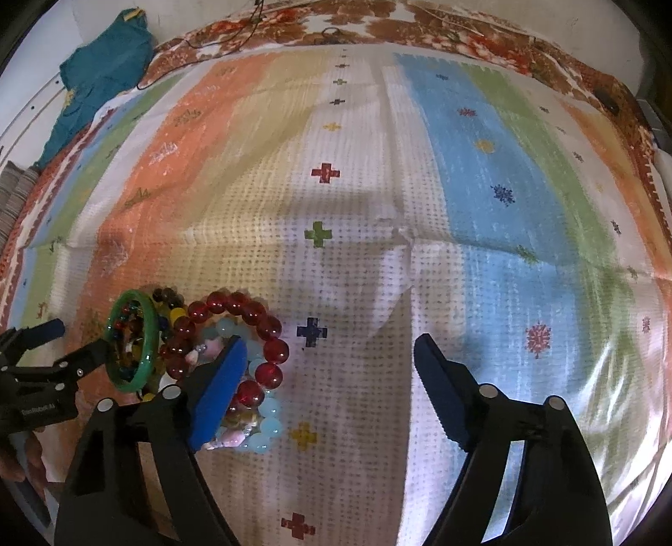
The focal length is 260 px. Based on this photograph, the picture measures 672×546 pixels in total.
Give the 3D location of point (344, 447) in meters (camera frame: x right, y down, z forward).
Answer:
(0.004, 0.085, 0.107)

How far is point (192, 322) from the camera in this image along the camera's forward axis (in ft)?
0.432

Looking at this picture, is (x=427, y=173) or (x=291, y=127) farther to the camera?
(x=291, y=127)

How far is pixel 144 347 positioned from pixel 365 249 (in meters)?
0.144

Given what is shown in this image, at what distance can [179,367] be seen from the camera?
0.112m

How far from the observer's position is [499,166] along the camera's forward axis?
0.182 m

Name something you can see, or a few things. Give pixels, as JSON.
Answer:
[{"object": "pale blue bead bracelet", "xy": [267, 425]}, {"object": "grey striped cushion", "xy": [9, 195]}, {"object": "red bead bracelet", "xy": [234, 300]}, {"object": "black cable", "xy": [250, 22]}, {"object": "teal garment", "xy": [102, 68]}]

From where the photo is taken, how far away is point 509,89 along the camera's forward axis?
268mm

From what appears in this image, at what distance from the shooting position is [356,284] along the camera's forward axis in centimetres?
14.1

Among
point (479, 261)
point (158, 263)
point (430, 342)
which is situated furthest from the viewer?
point (158, 263)

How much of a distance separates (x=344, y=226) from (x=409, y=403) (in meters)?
0.105

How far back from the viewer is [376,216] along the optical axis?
15.7 centimetres

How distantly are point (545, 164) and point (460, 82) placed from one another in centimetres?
17.2

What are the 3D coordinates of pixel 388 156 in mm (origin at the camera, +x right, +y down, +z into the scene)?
(41, -90, 183)

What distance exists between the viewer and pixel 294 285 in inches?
5.70

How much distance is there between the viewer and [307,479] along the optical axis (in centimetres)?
10.1

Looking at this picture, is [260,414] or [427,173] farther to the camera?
[427,173]

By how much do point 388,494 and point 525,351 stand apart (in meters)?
0.110
